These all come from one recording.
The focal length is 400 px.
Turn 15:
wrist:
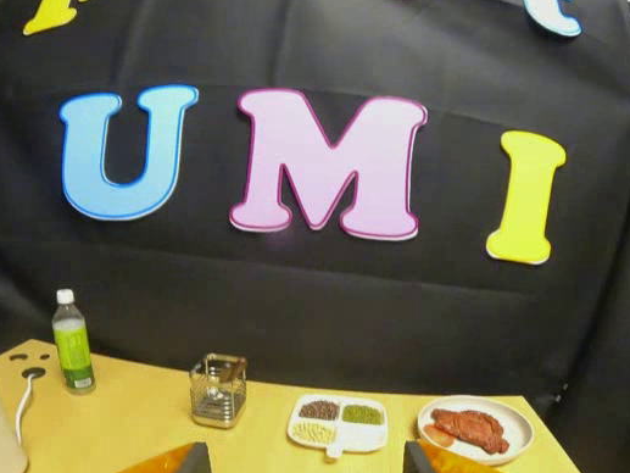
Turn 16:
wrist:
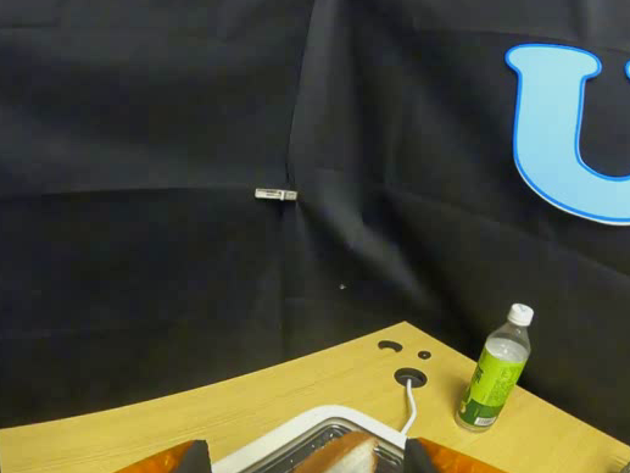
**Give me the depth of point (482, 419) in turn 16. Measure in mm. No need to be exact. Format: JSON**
{"answer_mm": 439}

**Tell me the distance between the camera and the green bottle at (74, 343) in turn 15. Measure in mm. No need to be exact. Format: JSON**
{"answer_mm": 567}

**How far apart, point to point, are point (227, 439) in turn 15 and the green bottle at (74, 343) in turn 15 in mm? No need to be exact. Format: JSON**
{"answer_mm": 321}

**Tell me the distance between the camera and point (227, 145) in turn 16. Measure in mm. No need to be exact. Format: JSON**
{"answer_mm": 805}

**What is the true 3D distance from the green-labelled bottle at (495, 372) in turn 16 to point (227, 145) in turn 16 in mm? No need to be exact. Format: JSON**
{"answer_mm": 686}

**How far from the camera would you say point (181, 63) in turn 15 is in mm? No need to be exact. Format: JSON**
{"answer_mm": 715}

